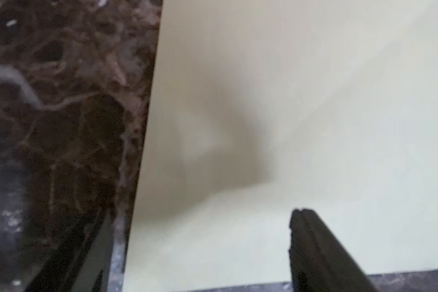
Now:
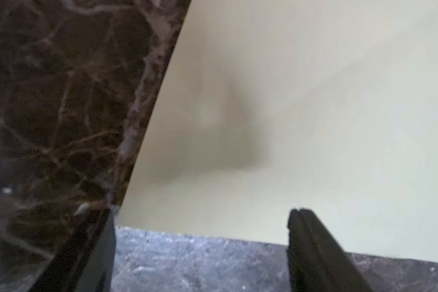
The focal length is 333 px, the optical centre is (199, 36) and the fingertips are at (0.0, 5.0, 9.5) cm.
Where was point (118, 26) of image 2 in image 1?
[89, 112]
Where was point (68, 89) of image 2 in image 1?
[54, 182]
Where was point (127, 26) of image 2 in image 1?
[98, 110]
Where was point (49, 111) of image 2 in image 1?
[40, 205]
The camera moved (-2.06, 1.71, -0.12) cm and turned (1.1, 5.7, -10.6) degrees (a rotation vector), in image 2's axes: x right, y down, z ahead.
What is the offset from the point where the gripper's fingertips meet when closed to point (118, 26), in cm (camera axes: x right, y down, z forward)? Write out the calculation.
Match in image 1: (89, 112)
Lens distortion: small
With the camera's turn undone = (89, 112) rotated by (-1.1, -5.7, 10.6) degrees = (37, 96)
Parallax in x = 37 - 118 = -81 px
Pixels from centre = 37 - 199 = -162 px
Depth = (focal length * move right - pixels from centre * move ahead) / parallax = (333 * (-2.06) - (-162) * (-0.12)) / (-81) = (-685.98 - 19.44) / (-81) = -705.42 / (-81) = 8.7 cm
Right of the camera = (x - centre x) * depth / focal length = (118 - 199) * 8.7 / 333 = -2.1 cm
Down from the camera = (y - centre y) * depth / focal length = (26 - 36) * 8.7 / 333 = -0.3 cm
From the fingertips = (right, down, depth) - fingertips = (-2.1, -0.3, 8.7) - (0.0, 5.0, 9.5) = (-2.1, -5.3, -0.8) cm
If I closed now, would that point be between the fingertips? no
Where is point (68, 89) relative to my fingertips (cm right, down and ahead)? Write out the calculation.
Match in image 1: (54, 182)
Lens distortion: small
With the camera's turn undone = (54, 182) rotated by (-1.1, -5.7, 10.6) degrees = (-16, 164)
Parallax in x = -16 - 68 = -84 px
Pixels from centre = -16 - 199 = -215 px
Depth = (focal length * move right - pixels from centre * move ahead) / parallax = (333 * (-2.06) - (-215) * (-0.12)) / (-84) = (-685.98 - 25.8) / (-84) = -711.78 / (-84) = 8.5 cm
Right of the camera = (x - centre x) * depth / focal length = (68 - 199) * 8.5 / 333 = -3.3 cm
Down from the camera = (y - centre y) * depth / focal length = (89 - 36) * 8.5 / 333 = 1.4 cm
From the fingertips = (right, down, depth) - fingertips = (-3.3, 1.4, 8.5) - (0.0, 5.0, 9.5) = (-3.3, -3.6, -1.0) cm
If I closed now, would that point be between the fingertips? no
